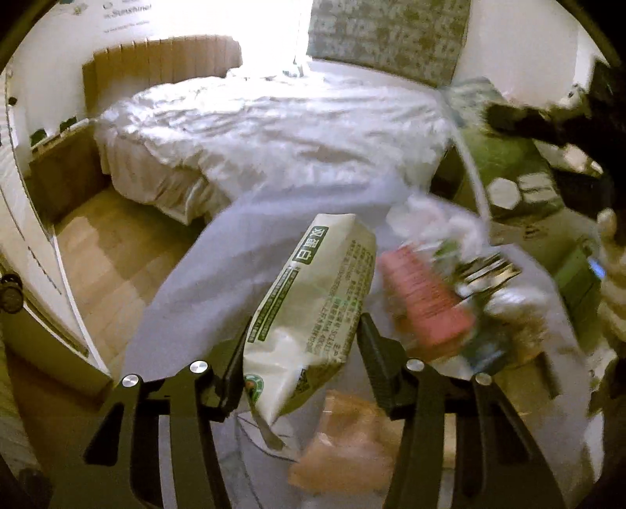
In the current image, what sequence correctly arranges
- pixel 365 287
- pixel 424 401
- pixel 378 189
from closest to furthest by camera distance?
pixel 424 401, pixel 365 287, pixel 378 189

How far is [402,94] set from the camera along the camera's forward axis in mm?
1208

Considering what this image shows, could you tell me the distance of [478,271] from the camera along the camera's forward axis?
0.206m

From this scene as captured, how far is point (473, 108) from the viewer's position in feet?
0.313

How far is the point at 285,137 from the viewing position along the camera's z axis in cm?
63.6

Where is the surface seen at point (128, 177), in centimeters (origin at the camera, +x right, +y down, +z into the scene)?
(-84.4, -40.0, 85.4)

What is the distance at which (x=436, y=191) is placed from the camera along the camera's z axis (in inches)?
59.79

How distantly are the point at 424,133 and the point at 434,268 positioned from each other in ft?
3.444

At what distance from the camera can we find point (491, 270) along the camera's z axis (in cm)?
19.5

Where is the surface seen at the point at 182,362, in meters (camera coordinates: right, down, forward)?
(-0.085, 0.068, 0.137)

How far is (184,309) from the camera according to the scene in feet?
0.541

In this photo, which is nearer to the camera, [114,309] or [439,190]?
[114,309]

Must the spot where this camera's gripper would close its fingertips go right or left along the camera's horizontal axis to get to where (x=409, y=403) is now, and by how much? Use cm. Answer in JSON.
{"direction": "right", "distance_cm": 3.1}

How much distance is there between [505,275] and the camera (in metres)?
0.177

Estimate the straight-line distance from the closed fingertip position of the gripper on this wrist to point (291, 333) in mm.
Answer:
39

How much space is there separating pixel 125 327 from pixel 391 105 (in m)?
1.706

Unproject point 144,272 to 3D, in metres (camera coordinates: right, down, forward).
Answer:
(-0.663, 0.044, 0.820)

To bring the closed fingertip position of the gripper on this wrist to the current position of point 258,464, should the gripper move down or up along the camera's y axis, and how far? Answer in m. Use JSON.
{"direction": "down", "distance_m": 0.088}

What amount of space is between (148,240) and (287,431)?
42.86 inches

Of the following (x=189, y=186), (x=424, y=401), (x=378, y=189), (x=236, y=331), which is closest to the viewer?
(x=424, y=401)

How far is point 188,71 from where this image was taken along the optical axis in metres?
1.419

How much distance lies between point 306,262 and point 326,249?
0.013m

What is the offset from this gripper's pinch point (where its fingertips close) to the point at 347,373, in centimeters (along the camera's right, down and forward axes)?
(2.8, 4.4, 2.6)

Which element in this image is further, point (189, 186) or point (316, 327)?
point (189, 186)

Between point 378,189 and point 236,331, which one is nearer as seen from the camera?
point 236,331

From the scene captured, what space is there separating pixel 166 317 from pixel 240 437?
0.102 m

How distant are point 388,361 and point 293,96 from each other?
5.521 feet
